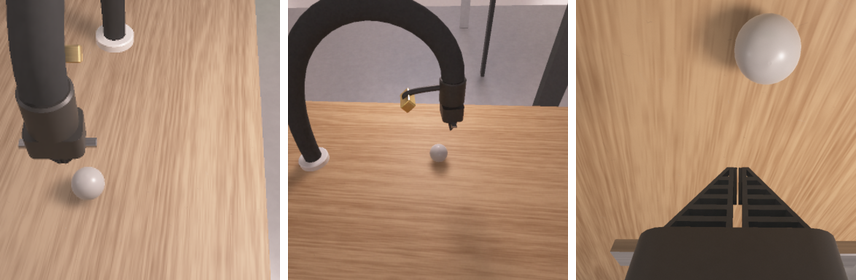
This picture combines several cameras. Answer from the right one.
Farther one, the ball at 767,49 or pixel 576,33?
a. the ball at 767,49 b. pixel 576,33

b

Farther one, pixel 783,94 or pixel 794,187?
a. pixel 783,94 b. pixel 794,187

b

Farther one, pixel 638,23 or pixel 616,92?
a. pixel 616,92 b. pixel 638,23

a

